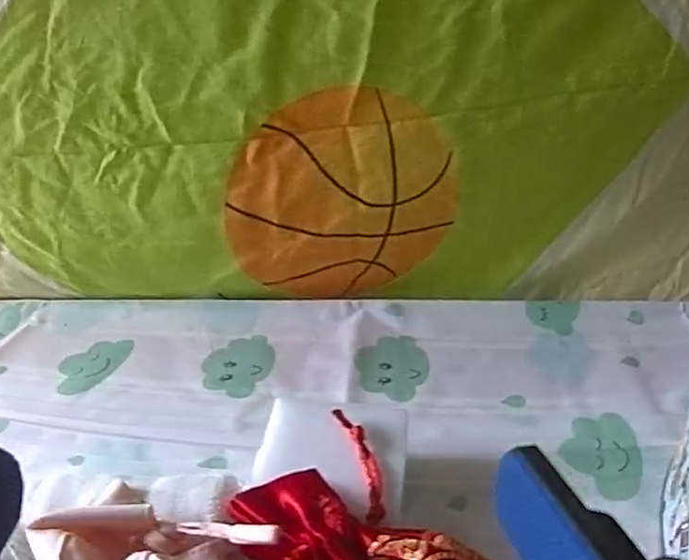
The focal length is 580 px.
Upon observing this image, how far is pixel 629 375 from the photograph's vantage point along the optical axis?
30.5 centimetres

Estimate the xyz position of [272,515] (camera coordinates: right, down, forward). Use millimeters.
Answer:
(-21, 75, 172)

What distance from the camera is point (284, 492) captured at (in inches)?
7.01

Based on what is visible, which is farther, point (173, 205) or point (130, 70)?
point (173, 205)

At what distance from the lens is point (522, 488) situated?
10.4cm

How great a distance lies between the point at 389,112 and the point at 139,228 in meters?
0.18

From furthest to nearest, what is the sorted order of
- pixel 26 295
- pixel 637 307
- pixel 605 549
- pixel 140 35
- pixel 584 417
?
pixel 26 295 > pixel 637 307 > pixel 140 35 > pixel 584 417 > pixel 605 549

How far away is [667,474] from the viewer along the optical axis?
0.746ft

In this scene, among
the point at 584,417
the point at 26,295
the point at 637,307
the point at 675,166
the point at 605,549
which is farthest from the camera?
the point at 26,295

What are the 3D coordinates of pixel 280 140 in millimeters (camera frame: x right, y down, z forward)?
(-37, -82, 329)

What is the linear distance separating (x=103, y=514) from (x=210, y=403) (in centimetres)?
14.3

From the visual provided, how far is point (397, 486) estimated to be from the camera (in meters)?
0.20

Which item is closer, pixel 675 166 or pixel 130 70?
pixel 130 70

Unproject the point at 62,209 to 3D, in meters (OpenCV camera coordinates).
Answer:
(-0.189, -0.049, 0.352)

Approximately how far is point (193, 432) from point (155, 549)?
0.385 feet

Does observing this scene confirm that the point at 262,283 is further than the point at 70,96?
Yes

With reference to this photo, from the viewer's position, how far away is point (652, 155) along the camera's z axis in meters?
0.34

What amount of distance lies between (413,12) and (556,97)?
9.8cm

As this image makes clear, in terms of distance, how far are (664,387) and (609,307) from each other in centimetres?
9.5

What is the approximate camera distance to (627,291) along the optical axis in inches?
15.48

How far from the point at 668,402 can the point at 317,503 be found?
0.708 feet

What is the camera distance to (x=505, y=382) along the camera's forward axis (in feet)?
1.02

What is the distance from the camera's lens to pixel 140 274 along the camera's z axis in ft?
1.25
